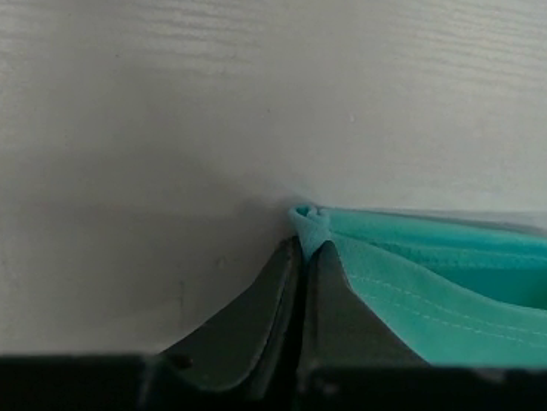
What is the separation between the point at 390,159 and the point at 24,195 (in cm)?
8.8

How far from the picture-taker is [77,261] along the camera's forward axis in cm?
13.8

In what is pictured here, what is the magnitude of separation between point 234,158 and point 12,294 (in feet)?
0.191

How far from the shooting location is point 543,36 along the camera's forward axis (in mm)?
154

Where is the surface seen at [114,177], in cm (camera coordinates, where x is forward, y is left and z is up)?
(13.4, 3.5, 0.6)

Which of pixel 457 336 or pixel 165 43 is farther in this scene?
pixel 457 336

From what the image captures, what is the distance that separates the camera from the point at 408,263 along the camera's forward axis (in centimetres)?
16.0

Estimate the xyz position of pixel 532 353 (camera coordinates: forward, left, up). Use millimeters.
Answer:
(182, -84, -48)

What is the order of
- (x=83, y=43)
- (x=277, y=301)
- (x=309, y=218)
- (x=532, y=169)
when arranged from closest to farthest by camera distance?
(x=277, y=301), (x=83, y=43), (x=309, y=218), (x=532, y=169)

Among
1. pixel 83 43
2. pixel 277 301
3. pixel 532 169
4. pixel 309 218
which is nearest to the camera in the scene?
pixel 277 301

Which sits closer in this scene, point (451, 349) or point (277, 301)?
point (277, 301)

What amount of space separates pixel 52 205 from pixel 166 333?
0.140 ft

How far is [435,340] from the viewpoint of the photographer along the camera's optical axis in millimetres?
168

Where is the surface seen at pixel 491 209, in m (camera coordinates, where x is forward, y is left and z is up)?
(0.168, -0.065, -0.001)

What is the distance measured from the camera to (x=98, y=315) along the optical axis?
5.67 inches

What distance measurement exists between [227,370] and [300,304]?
35 millimetres

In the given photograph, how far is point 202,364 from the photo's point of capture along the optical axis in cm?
7.5

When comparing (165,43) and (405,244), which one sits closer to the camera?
(165,43)

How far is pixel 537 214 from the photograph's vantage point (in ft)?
0.572

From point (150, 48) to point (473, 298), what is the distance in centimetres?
11.5

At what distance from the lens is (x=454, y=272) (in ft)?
0.547

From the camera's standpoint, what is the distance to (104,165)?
133 mm

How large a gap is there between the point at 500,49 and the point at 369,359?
109mm
